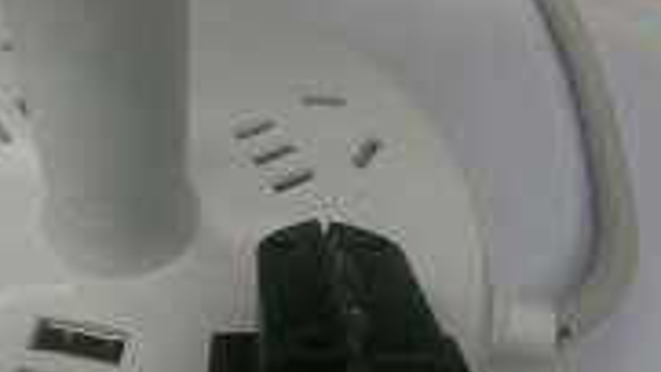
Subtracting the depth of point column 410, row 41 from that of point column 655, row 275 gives -1.5 in.
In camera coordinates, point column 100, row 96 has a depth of 3.5 in.
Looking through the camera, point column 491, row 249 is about 6.7 in away.
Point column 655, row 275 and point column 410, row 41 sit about 3.2 in from each other.
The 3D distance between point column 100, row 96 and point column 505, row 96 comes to 5.2 in.
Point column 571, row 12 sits 8.5 in from the camera.
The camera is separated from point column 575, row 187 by 7.3 in.
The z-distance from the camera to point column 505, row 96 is 7.9 in.
